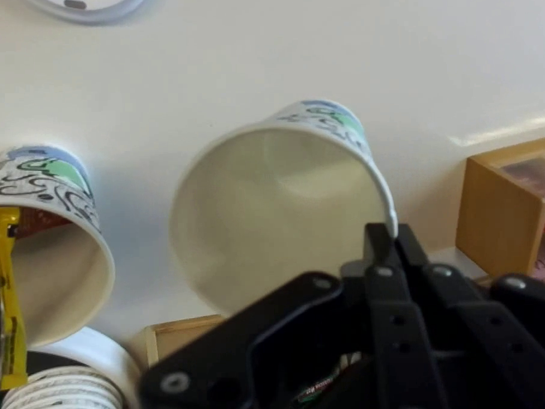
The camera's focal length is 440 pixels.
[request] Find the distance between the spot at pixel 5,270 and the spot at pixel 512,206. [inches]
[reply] Somewhere around 14.9 inches.
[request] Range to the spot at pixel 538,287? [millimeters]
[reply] I'd estimate 112 millimeters.
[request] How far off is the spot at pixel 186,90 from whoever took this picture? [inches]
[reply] Around 12.3 inches.
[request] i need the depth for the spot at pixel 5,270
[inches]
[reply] It's about 8.3 inches away.
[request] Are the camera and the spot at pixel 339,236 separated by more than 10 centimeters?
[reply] Yes
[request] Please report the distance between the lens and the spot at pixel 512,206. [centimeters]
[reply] 38.1 centimeters from the camera.
